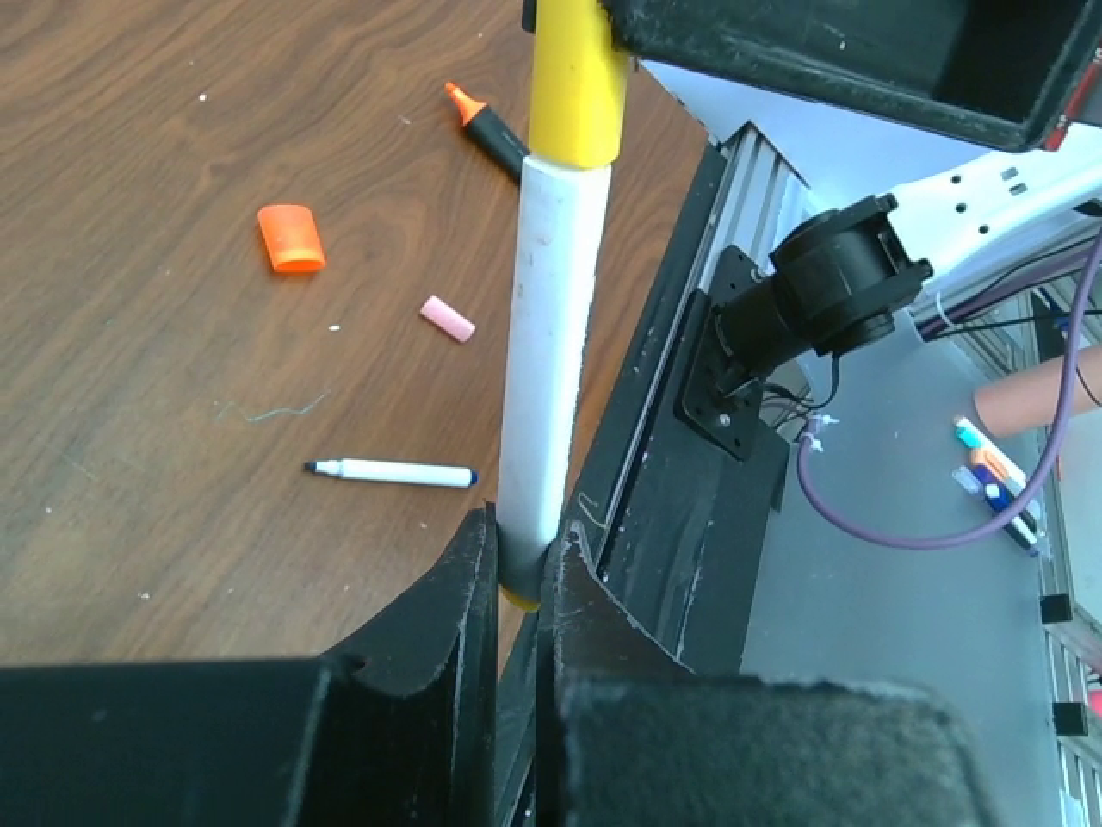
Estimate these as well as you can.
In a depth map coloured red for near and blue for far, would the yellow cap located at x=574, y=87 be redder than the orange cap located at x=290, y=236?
yes
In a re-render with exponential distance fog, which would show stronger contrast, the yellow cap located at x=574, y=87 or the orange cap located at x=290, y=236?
the yellow cap
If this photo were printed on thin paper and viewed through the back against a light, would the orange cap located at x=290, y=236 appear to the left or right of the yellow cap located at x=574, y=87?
right
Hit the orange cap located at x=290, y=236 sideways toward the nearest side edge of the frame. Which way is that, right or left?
left
